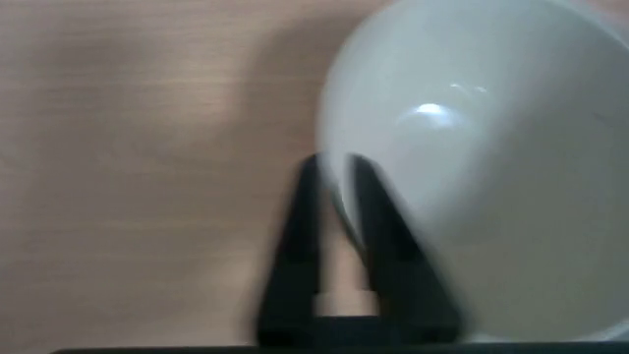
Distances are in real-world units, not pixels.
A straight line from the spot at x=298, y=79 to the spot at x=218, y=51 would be 4.7 cm long.
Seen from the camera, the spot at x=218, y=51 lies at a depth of 17.8 cm.
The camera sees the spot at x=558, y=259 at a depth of 14.5 cm.
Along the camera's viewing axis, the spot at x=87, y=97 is 16.4 cm out.
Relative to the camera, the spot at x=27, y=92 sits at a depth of 16.3 cm.
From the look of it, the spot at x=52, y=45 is 17.2 cm from the camera.
